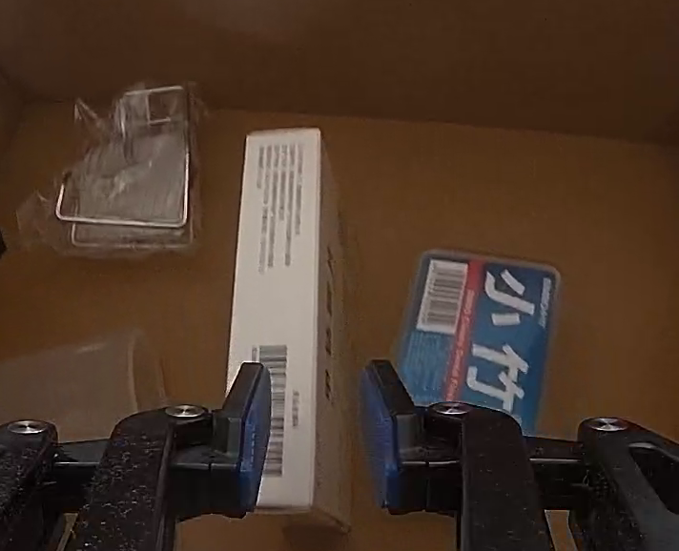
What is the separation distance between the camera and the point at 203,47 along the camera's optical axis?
28.9cm

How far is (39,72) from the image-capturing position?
0.319 meters

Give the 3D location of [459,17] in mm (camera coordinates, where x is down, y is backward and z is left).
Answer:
(-96, -253, -46)

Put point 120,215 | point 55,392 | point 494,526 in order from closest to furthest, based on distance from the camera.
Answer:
point 494,526 → point 55,392 → point 120,215

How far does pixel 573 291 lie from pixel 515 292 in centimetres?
4.4

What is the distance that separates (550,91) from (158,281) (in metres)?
0.183

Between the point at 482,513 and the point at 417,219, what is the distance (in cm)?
22.8

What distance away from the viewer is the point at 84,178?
29.2cm

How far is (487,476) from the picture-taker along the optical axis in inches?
3.20

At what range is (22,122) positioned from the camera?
341 mm

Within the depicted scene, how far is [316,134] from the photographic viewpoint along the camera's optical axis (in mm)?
231

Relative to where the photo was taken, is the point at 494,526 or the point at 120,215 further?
the point at 120,215

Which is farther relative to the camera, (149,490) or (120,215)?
(120,215)

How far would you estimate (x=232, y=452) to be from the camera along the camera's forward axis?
10.4cm

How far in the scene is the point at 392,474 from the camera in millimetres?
101

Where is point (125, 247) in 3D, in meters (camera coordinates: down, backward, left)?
(-0.011, -0.293, 0.090)

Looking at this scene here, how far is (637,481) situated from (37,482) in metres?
0.071

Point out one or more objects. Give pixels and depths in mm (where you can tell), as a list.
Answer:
- white medicine box (284, 273): 211 mm
- clear cup (65, 387)
